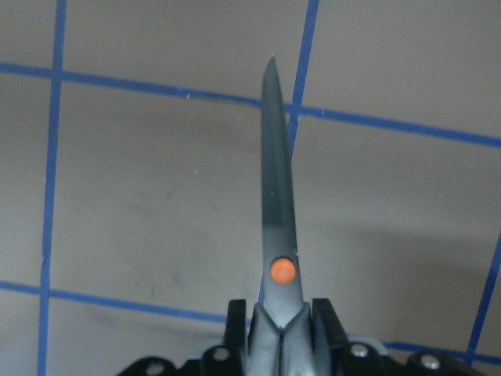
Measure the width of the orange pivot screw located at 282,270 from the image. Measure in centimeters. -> Looks like 1.0 centimeters.
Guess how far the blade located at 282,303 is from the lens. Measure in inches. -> Estimated at 5.8 inches.
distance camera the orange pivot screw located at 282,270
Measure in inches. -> The orange pivot screw located at 282,270 sits about 5.7 inches away.
